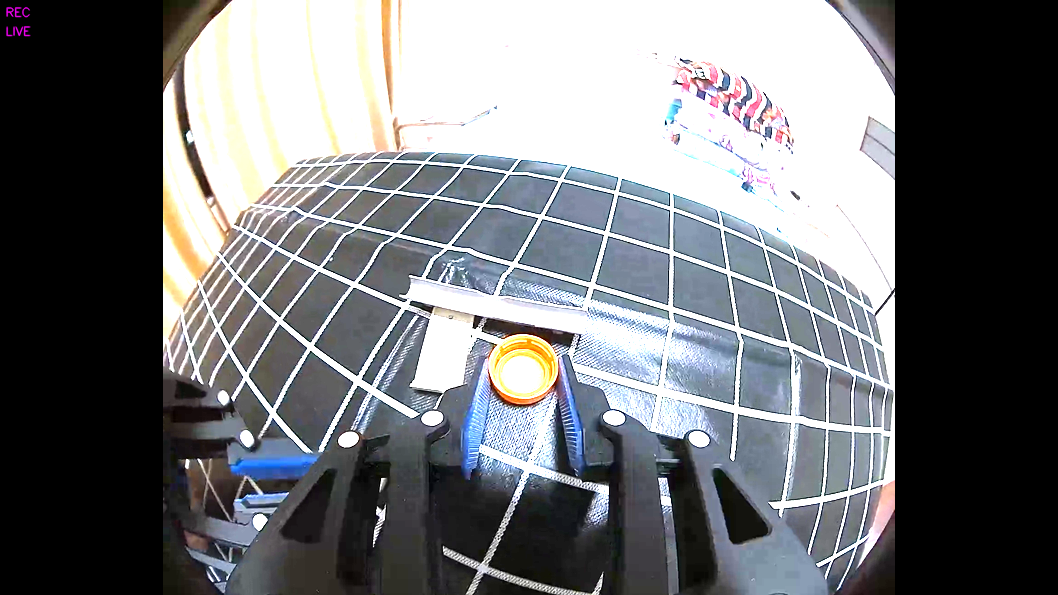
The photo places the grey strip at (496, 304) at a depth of 14.7 centimeters.
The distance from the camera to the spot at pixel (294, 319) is 14.9 centimeters.
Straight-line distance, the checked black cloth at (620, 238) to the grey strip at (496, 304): 10.2 centimeters.
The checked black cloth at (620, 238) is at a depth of 18.7 centimeters.
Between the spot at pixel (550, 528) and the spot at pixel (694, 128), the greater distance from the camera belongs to the spot at pixel (694, 128).
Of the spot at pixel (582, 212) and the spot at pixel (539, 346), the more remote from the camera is the spot at pixel (582, 212).
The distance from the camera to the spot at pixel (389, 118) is 129.5 centimeters.
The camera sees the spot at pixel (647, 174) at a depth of 81.9 centimeters.
